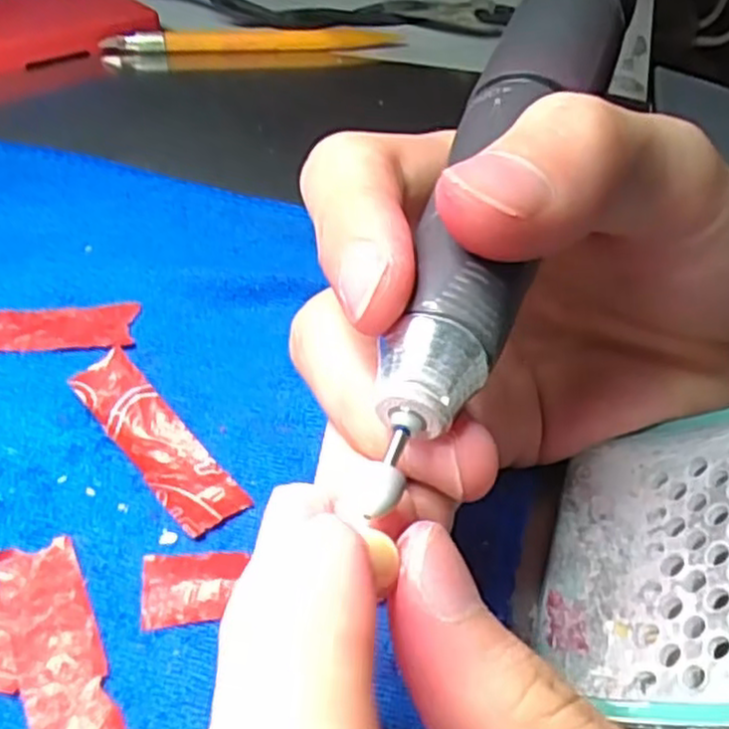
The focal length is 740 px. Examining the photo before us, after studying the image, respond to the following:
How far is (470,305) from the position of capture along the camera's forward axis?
0.376 ft

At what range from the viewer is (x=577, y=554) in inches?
6.42

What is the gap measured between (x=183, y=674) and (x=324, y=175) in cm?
10.2

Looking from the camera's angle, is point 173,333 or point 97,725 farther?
point 173,333

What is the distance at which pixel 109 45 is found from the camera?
36.0 centimetres

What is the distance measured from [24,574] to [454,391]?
108 millimetres

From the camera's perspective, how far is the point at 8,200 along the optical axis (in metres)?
0.263

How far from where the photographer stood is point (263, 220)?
25.8 centimetres

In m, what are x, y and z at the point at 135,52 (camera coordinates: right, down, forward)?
(-0.108, -0.148, 0.362)

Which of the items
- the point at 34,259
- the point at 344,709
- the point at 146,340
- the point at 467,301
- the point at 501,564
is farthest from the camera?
the point at 34,259

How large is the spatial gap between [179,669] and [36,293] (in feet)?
0.412

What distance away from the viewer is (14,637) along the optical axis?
0.501 ft

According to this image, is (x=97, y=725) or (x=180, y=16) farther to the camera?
(x=180, y=16)

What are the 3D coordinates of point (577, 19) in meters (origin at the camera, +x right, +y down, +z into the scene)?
(0.052, -0.084, 0.180)

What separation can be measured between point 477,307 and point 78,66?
31.9 centimetres

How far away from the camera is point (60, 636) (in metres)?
0.153

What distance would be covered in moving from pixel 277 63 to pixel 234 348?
211 millimetres

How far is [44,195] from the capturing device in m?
0.265

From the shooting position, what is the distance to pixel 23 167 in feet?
0.922

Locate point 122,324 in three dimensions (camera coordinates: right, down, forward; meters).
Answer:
(-0.069, -0.011, 0.216)

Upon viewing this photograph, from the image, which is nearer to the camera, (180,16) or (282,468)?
(282,468)

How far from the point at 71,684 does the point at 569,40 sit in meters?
0.183

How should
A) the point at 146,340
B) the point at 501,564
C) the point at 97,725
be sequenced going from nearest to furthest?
the point at 97,725
the point at 501,564
the point at 146,340
